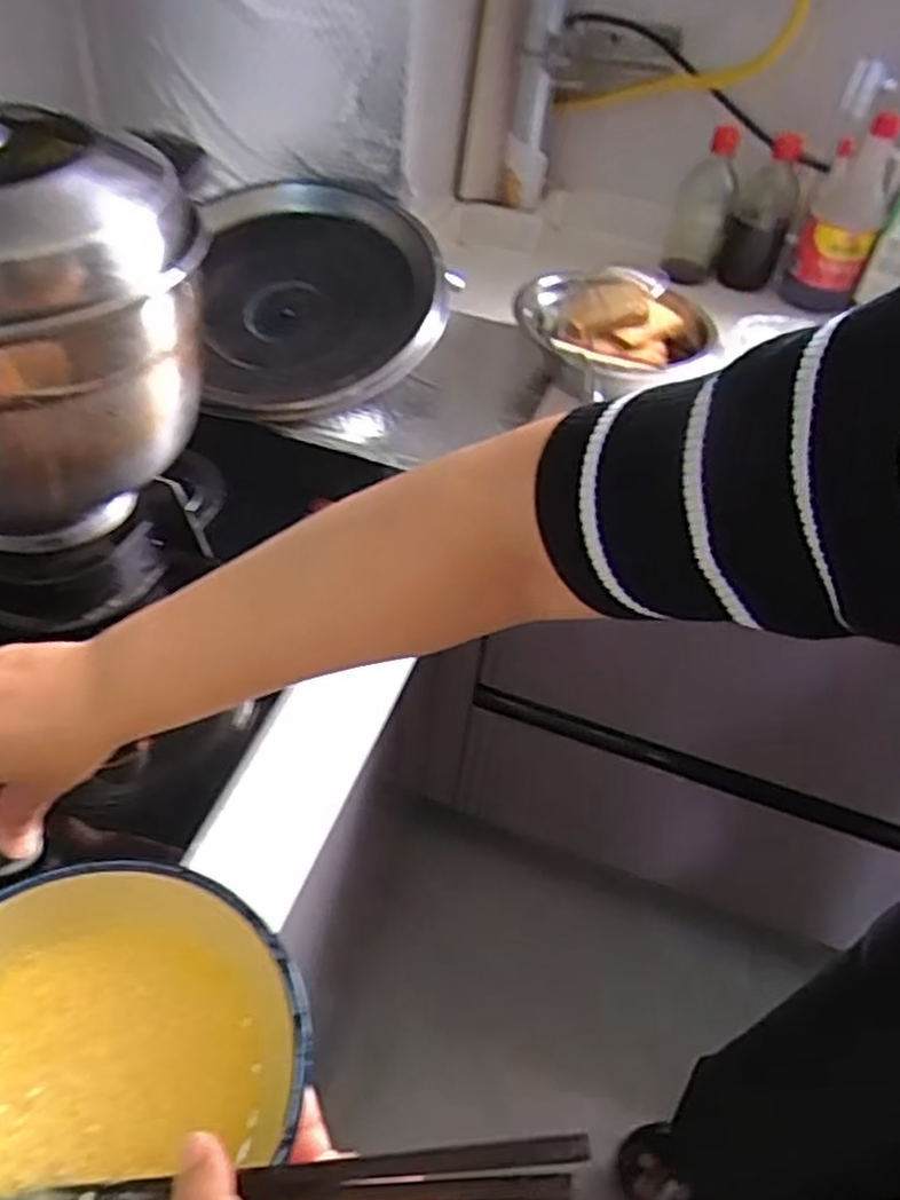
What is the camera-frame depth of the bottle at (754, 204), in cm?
102.2
